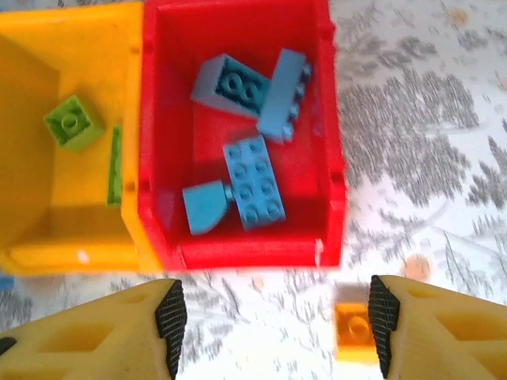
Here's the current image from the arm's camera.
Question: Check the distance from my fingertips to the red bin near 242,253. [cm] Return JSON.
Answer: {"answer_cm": 15.1}

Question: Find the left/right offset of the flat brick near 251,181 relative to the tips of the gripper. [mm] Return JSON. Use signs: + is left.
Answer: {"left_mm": 15}

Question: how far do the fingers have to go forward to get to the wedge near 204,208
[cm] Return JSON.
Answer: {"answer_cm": 14.5}

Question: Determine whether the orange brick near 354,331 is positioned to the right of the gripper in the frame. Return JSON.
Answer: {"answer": true}

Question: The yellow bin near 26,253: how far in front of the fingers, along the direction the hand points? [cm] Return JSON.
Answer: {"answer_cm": 13.0}

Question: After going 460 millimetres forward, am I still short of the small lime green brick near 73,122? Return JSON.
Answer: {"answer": false}

